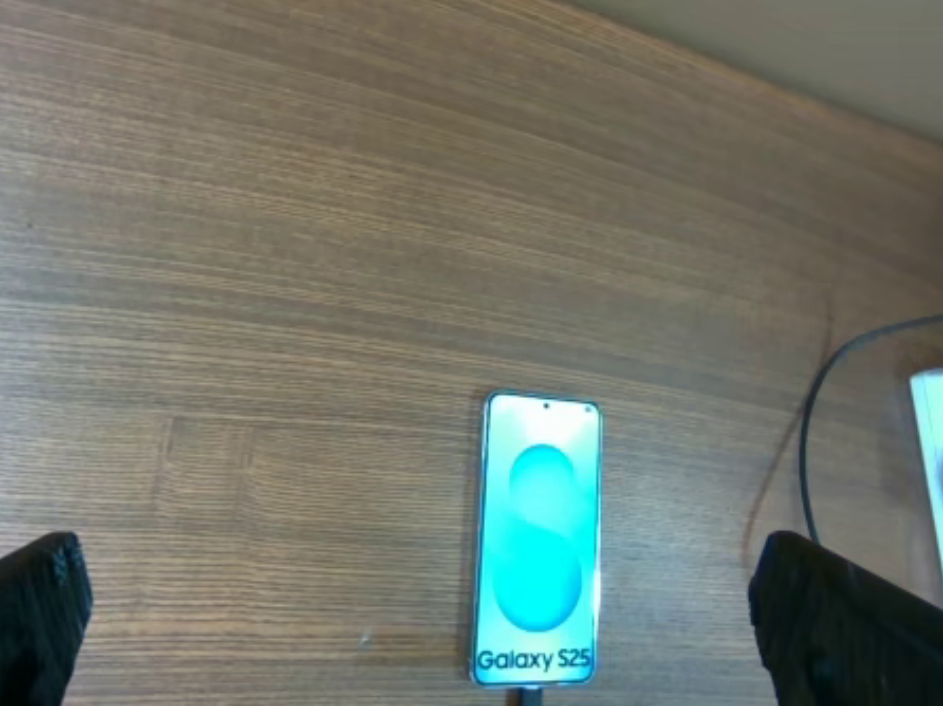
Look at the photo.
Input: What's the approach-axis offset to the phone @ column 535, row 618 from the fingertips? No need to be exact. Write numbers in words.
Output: Eighteen centimetres
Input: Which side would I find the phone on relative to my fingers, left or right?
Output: Right
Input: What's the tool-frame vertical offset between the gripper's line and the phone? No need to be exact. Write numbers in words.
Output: Twenty-two centimetres down
